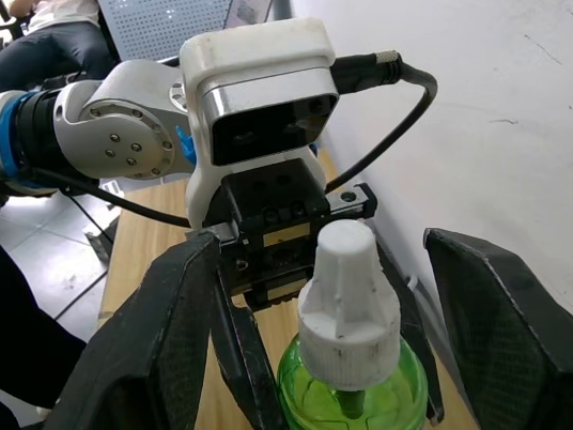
**Question:** Next: the white cap at pixel x=344, y=298 or the spot at x=329, y=59, which is closer to the camera?
**Answer:** white cap at pixel x=344, y=298

**Question:** distance from camera to the spot at x=310, y=167 in cm?
**Answer:** 17

**Question:** farther from camera: the spot at x=500, y=195 or the spot at x=185, y=403?
**Answer:** spot at x=500, y=195

**Question:** what depth is the spot at x=227, y=194 at
In cm, please.
**Answer:** 16

**Question:** Estimate the distance that separates the spot at x=329, y=59 and the white cap at pixel x=344, y=298. In cm, please.
**Answer:** 7

**Question:** Estimate the distance from the camera to the spot at x=323, y=370. In cm, please.
**Answer:** 10

